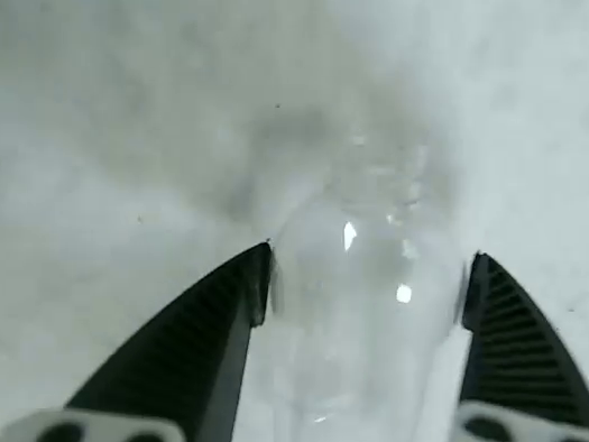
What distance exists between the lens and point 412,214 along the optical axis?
0.129 meters

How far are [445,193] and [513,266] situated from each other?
0.098 ft

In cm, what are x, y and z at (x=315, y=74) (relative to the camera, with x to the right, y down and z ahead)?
(0.5, -3.3, 11.5)

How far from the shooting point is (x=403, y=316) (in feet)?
0.467

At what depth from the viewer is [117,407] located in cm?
8.2

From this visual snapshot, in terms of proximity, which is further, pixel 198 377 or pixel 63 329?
pixel 63 329

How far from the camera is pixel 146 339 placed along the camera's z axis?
0.099 m

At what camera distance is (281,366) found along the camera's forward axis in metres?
0.156

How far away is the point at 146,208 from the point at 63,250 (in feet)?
0.086

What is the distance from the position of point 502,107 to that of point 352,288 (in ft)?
0.198

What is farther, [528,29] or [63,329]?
[63,329]

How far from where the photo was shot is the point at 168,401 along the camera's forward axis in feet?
0.279

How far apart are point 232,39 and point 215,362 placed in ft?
0.225

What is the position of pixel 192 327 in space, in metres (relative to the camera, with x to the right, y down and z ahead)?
(-0.021, 0.021, 0.104)

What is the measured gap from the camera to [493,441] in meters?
0.073

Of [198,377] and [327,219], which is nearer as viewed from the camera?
[198,377]

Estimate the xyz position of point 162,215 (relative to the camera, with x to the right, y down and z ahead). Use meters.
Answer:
(-0.034, -0.001, 0.131)

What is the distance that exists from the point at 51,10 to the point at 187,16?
0.096ft

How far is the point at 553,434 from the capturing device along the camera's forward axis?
7.4 centimetres

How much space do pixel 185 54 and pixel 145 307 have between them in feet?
0.231

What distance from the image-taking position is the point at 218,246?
135 mm
